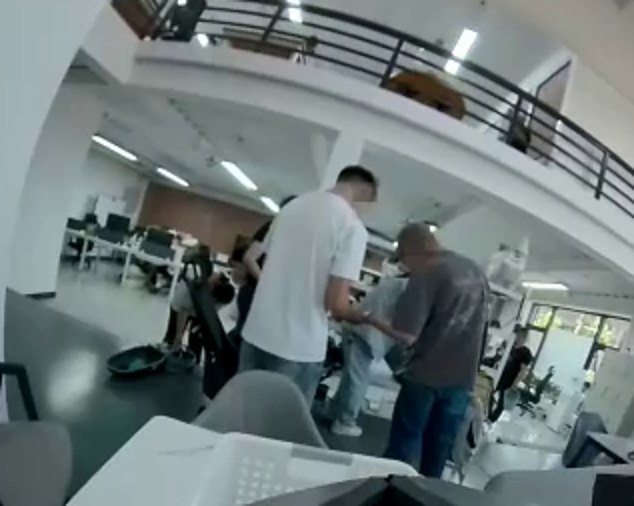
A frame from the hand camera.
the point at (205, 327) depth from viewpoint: 159 cm
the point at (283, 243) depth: 125 cm
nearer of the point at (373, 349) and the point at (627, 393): the point at (373, 349)
